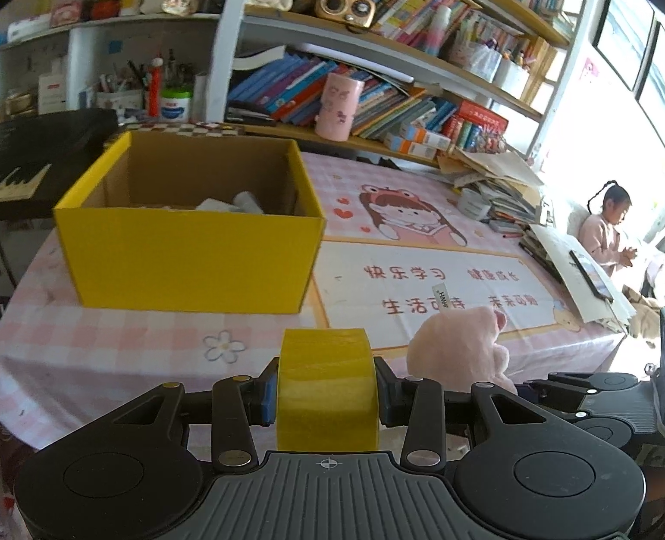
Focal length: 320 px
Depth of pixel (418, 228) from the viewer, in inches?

Depth: 22.3 inches.

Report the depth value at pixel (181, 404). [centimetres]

It's 7.9 centimetres away.

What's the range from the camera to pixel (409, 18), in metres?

Somewhere near 0.616 metres.

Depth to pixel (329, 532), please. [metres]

Approximately 0.039 metres.

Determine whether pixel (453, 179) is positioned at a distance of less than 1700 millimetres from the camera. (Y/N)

Y

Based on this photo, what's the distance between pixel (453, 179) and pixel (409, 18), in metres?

Estimated: 0.462 metres.

